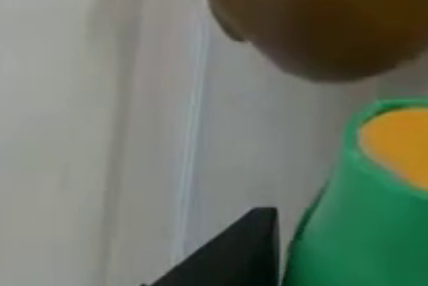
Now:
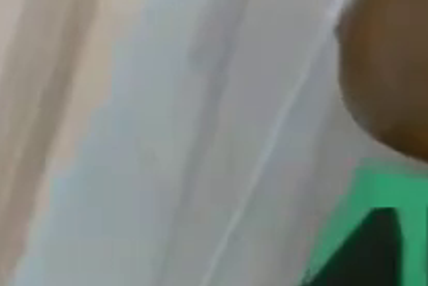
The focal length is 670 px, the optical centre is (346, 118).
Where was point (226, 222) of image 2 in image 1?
[166, 234]
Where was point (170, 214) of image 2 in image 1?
[98, 235]
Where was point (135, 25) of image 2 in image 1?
[20, 9]
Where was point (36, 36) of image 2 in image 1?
out of view
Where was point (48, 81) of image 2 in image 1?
out of view
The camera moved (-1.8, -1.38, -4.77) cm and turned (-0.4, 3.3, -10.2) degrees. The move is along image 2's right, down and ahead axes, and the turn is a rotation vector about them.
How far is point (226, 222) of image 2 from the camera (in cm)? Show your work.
Match in image 1: (166, 234)
Lens distortion: small
With the camera's turn undone = (166, 234) rotated by (0.4, -3.3, 10.2) degrees = (107, 194)
Shift in x = 107 - 226 = -119 px
Pixels from centre = 107 - 346 = -239 px
Depth = (focal length * move right - pixels from centre * move ahead) / shift = (670 * (-1.8) - (-239) * (-4.77)) / (-119) = (-1206 - 1140.03) / (-119) = -2346.03 / (-119) = 19.7 cm
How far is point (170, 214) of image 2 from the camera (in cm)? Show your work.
Match in image 1: (98, 235)
Lens distortion: small
With the camera's turn undone = (98, 235) rotated by (0.4, -3.3, 10.2) degrees = (37, 183)
Shift in x = 37 - 170 = -133 px
Pixels from centre = 37 - 346 = -309 px
Depth = (focal length * move right - pixels from centre * move ahead) / shift = (670 * (-1.8) - (-309) * (-4.77)) / (-133) = (-1206 - 1473.93) / (-133) = -2679.93 / (-133) = 20.1 cm
